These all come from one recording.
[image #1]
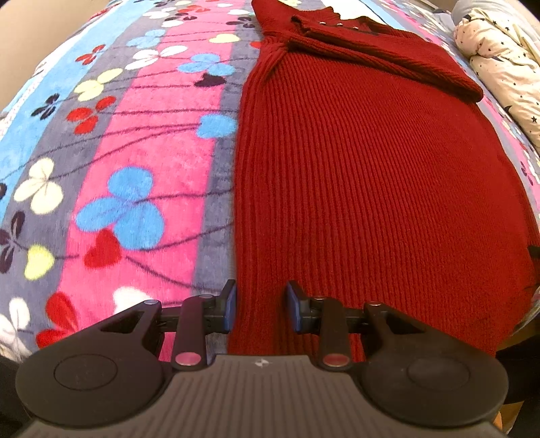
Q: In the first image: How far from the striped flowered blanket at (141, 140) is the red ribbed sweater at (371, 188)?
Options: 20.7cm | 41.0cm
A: 20.7cm
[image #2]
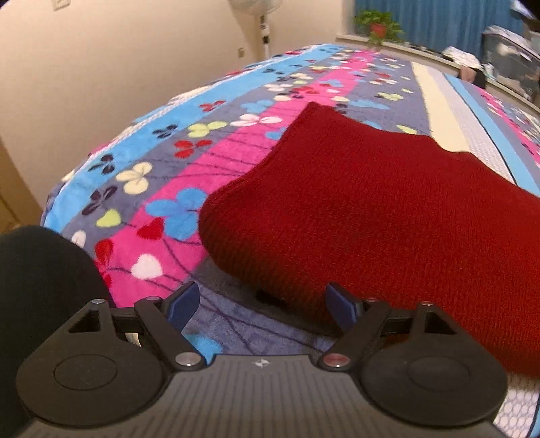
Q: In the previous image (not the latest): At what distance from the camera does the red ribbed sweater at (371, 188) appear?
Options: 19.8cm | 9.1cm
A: 19.8cm
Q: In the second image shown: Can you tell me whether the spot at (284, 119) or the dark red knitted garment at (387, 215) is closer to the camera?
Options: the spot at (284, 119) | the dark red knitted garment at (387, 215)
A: the dark red knitted garment at (387, 215)
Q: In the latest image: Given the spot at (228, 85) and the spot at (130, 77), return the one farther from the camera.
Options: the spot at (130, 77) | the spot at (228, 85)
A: the spot at (130, 77)
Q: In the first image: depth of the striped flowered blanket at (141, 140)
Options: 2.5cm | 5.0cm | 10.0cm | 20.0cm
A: 20.0cm
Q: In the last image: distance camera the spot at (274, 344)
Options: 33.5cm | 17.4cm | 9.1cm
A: 17.4cm
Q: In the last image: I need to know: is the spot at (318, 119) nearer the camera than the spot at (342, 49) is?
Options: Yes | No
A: Yes
